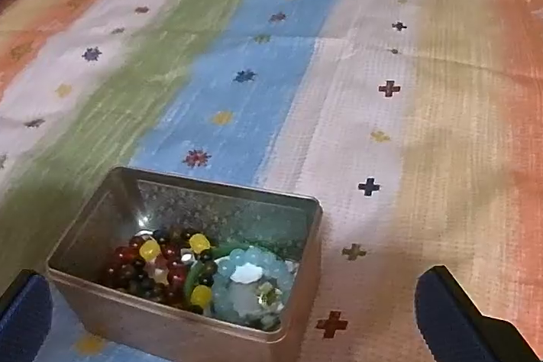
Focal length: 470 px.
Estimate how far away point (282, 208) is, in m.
0.275
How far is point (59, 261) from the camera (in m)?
0.257
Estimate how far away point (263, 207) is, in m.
0.280
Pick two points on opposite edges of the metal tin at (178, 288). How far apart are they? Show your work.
Real size: about 11.0 cm
Endpoints: (160, 356), (207, 181)
Size in the image = sqrt((207 - 160)^2 + (356 - 181)^2) = 181 px
